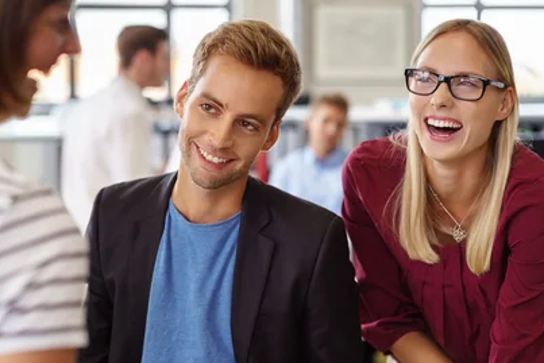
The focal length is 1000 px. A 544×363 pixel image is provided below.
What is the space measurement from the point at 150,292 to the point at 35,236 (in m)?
0.86

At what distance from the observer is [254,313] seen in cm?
171

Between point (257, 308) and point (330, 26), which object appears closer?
point (257, 308)

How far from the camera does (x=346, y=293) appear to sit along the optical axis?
178cm

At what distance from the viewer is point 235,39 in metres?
1.77

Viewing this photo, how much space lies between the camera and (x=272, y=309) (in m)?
1.72

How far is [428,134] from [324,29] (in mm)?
7719

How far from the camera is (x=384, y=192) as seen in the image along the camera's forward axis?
1.99 metres

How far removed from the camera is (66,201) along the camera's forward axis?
4.25 metres

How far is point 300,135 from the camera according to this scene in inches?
243

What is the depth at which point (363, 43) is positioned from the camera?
31.3 feet

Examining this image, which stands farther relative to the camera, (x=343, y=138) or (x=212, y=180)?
(x=343, y=138)

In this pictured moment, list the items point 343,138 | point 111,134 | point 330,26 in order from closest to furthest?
1. point 111,134
2. point 343,138
3. point 330,26

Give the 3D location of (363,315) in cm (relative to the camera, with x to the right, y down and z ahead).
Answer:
(19, 28, 206)

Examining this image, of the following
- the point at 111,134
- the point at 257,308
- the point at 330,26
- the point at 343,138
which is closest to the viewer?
the point at 257,308

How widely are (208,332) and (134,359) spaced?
0.14 meters

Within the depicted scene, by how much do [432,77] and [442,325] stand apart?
0.49m

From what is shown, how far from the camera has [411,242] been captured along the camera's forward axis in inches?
75.9

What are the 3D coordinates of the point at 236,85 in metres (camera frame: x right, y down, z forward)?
(-0.06, -0.17, 1.75)

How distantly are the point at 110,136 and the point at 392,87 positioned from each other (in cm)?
602

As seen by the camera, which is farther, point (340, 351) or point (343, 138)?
point (343, 138)

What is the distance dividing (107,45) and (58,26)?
9.18 metres

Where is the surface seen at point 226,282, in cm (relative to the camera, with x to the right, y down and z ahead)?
(-8, 18, 174)
